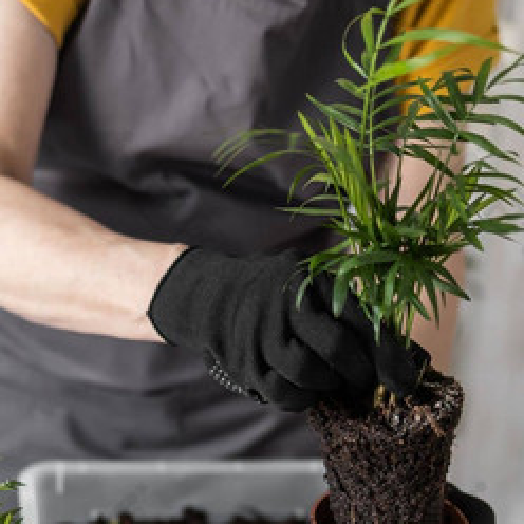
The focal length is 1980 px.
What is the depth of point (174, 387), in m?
1.670
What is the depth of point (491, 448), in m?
2.099
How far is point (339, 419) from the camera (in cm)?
123.1
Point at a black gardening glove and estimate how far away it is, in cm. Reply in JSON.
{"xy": [275, 330], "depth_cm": 124.9}
